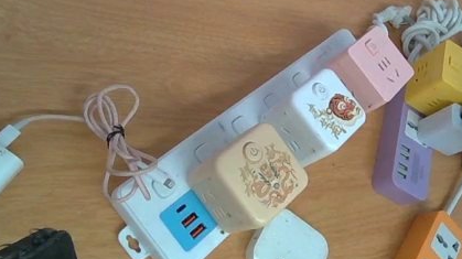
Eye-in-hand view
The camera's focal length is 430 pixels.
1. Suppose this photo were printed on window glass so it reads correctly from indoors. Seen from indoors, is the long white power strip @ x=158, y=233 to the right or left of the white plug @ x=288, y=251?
Left
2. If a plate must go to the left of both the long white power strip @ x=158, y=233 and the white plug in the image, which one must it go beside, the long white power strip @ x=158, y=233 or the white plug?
The long white power strip
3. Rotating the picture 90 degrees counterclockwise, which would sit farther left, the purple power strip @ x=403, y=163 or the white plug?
The purple power strip
